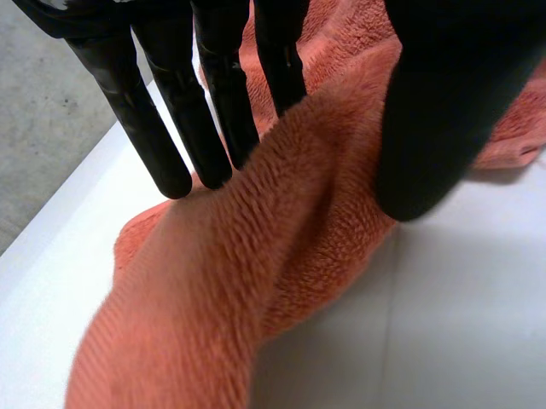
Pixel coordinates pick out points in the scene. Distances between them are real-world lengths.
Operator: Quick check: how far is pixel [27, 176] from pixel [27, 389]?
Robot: 15.8 inches.
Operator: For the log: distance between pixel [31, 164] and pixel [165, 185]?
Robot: 19.9 inches.
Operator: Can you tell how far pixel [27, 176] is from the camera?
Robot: 19.6 inches.
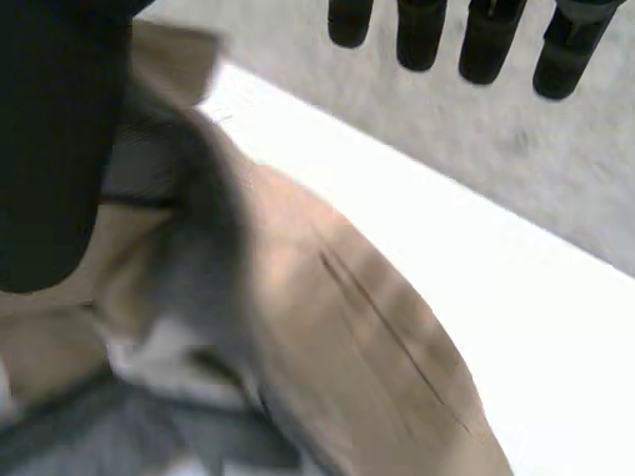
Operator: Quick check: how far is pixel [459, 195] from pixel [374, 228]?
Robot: 7.4 inches.
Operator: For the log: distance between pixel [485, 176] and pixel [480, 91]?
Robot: 3.7 inches.
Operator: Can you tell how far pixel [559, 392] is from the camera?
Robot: 10.9 inches.
